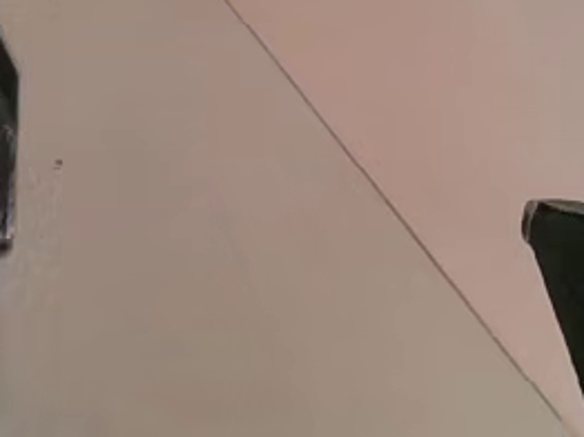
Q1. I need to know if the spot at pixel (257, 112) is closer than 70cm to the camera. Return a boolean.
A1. true

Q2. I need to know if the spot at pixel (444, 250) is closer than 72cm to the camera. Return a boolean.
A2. true

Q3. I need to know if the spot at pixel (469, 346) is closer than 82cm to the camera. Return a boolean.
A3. true

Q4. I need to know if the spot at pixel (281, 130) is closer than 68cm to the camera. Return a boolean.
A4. true

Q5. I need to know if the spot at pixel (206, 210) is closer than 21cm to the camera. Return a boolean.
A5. false

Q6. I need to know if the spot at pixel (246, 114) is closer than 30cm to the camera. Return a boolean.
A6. false

